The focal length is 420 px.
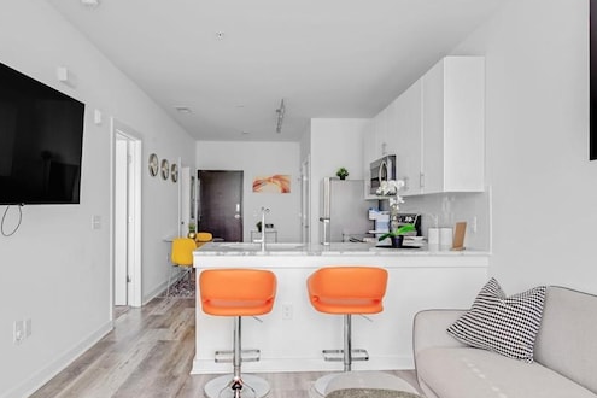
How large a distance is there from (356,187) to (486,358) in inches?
166

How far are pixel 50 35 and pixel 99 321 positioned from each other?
252cm

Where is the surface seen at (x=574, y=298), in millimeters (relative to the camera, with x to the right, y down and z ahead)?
(1380, 499, 2176)

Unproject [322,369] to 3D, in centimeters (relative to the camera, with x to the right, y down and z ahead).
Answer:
(18, 133, 330)

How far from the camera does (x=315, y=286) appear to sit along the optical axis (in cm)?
288

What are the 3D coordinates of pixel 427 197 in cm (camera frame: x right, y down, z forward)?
(138, -2, 460)

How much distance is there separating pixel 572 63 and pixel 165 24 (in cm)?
276

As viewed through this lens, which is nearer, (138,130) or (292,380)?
(292,380)

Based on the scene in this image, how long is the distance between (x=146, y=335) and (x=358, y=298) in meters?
2.30

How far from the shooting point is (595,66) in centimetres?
219

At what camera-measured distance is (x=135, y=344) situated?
3.79 m

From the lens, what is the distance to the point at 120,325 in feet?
14.4

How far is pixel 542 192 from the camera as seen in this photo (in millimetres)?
2657

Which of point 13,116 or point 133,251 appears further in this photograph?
point 133,251

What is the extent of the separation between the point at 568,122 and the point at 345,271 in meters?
1.55

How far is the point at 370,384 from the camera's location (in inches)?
78.7

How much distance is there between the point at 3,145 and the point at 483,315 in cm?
278

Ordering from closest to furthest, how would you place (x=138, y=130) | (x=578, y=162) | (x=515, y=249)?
(x=578, y=162), (x=515, y=249), (x=138, y=130)

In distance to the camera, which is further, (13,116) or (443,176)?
(443,176)

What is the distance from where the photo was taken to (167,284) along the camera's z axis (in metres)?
6.37

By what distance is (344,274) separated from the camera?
2812 millimetres

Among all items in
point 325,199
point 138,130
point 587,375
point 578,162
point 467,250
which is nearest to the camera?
point 587,375

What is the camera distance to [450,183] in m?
3.31
